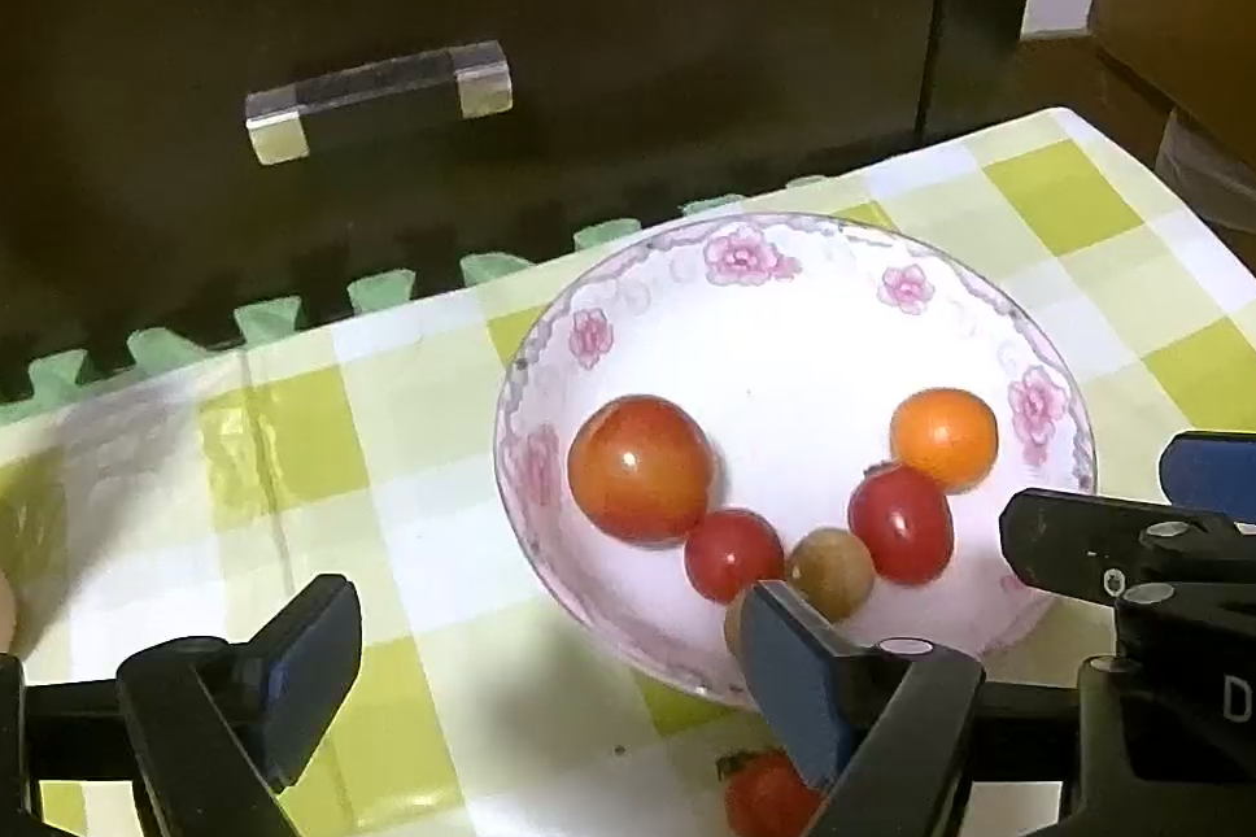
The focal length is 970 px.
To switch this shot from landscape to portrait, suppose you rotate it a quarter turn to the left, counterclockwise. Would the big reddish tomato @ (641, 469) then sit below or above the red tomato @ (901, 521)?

below

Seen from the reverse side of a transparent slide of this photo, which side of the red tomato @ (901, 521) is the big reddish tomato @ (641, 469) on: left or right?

right

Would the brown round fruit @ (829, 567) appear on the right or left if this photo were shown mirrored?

left

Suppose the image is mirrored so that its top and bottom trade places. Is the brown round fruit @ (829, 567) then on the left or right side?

right

